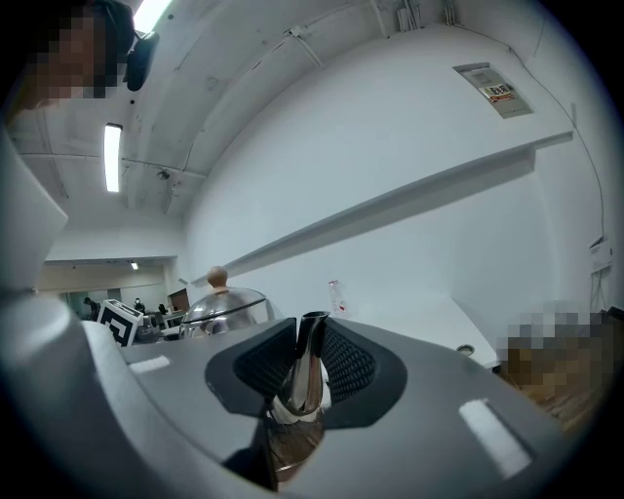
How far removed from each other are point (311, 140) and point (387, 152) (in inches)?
23.49

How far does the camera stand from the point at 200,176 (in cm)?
200.4

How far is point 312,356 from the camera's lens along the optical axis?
9.6 centimetres

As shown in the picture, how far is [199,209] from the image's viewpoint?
2.218 meters

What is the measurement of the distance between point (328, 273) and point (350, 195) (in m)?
0.593

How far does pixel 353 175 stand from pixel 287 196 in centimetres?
53.8

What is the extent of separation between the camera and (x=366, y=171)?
0.815 metres

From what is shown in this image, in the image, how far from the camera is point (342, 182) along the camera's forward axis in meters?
0.895

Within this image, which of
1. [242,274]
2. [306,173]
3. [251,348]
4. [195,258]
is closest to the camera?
[251,348]

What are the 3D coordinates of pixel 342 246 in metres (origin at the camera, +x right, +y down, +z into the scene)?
(0.217, -0.009, 1.060)

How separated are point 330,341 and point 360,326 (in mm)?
23

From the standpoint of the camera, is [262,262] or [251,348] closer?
[251,348]

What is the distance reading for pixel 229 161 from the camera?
1664mm

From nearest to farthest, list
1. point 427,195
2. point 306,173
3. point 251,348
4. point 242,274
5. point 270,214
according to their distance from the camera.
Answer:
point 251,348 → point 427,195 → point 306,173 → point 270,214 → point 242,274

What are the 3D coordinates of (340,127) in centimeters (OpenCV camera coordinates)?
(20.1, -87.2, 88.4)

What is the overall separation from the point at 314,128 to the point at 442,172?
969 millimetres

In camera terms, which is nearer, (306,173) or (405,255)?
(405,255)

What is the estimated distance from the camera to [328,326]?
0.306 feet

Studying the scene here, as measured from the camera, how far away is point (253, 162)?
137.2 cm

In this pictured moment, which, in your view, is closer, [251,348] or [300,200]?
[251,348]

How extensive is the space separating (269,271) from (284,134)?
133.6 centimetres

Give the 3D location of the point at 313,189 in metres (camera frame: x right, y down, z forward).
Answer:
(0.004, -0.412, 1.008)

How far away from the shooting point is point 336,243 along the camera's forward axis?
3.559ft
